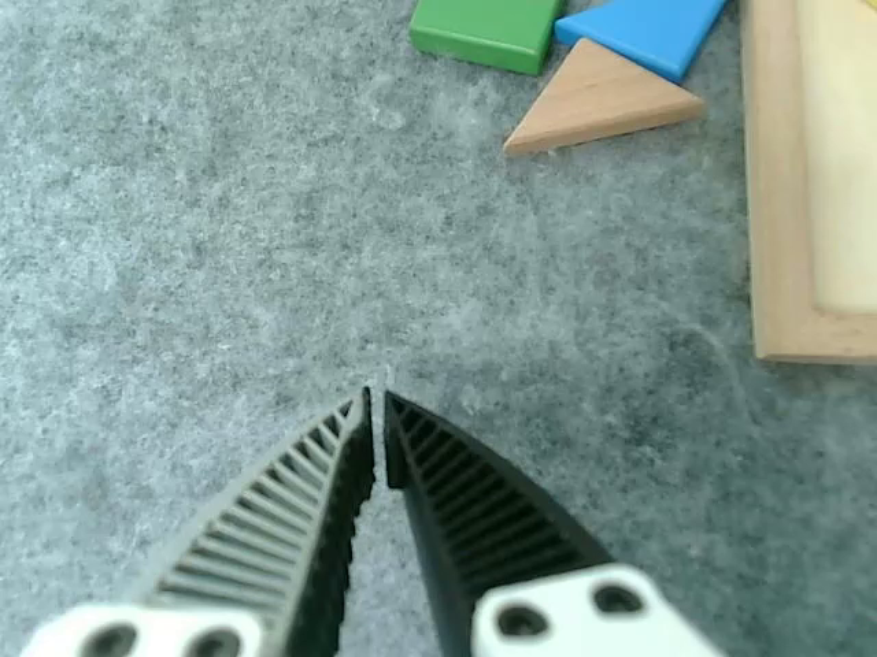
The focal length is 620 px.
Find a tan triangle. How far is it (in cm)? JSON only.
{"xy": [600, 95], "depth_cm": 9.5}
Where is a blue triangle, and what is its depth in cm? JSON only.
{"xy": [659, 34], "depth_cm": 9.4}
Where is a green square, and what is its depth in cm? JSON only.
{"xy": [495, 33], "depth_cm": 9.6}
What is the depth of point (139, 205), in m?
0.105
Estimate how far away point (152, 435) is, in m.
0.098
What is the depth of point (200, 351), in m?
0.099
